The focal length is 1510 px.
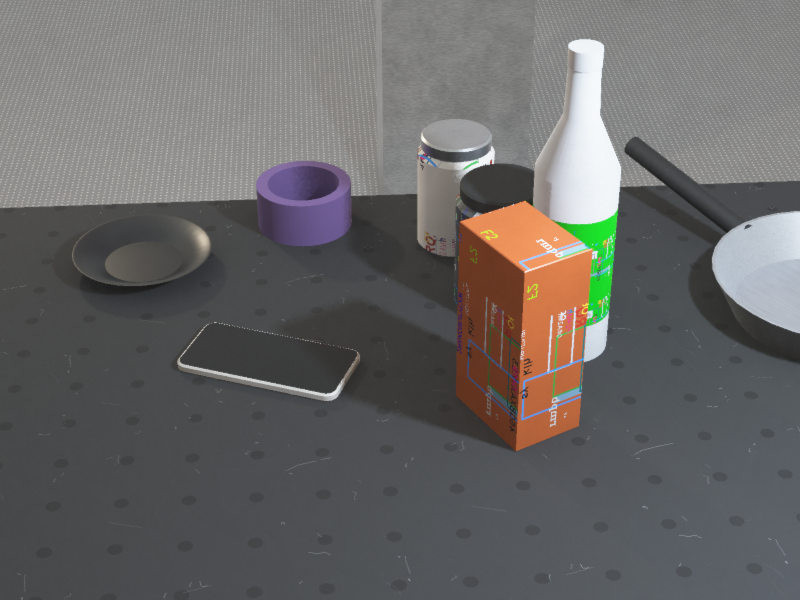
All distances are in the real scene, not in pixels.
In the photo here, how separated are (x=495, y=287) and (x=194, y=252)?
426mm

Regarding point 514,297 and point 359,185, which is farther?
point 359,185

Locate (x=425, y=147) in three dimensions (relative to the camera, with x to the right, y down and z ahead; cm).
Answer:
(2.5, -15.2, 151.1)

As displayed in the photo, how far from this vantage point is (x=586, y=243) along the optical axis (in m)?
1.336

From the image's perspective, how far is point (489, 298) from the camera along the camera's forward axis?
1.260 m

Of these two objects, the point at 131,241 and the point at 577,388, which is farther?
the point at 131,241

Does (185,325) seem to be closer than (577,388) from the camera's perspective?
No

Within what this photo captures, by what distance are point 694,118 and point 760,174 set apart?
0.955 feet

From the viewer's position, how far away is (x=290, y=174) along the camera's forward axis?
1.635 meters

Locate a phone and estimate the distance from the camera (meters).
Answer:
[270,361], 1.397 meters

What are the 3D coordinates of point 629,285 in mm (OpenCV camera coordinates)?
(231, -15, 1520)

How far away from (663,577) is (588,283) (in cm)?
24.5

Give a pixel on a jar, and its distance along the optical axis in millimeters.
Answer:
[443, 175], 1507 millimeters

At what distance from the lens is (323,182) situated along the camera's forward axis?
163.8cm

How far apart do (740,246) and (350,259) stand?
39.7 centimetres

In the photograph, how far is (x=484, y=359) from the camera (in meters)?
1.298

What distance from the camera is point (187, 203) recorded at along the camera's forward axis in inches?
65.46

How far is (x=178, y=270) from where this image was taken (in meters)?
1.533

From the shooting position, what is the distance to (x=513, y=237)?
124.3cm
